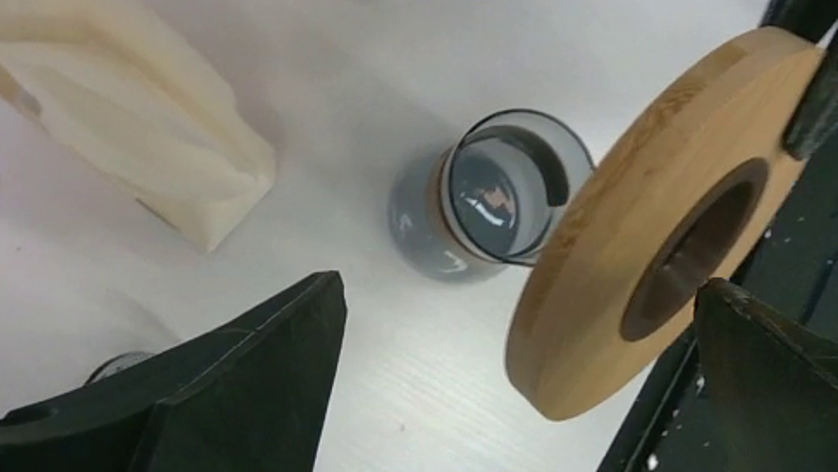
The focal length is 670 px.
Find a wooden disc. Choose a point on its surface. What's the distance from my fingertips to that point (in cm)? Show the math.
Where the fingertips would meet: pixel (515, 296), depth ≈ 14.9 cm
Wooden disc: pixel (687, 190), depth ≈ 14.7 cm
Ahead = object depth − fingertip depth = 14.7 − 14.9 = -0.2 cm
Right of the fingertips ≈ 3.8 cm
Down from the fingertips ≈ -2.3 cm
Distance = √(ahead² + right² + down²) = √((-0.2)² + 3.8² + (-2.3)²) = 4.4 cm
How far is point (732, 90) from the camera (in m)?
0.14
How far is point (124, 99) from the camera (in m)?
0.29
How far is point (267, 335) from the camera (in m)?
0.11
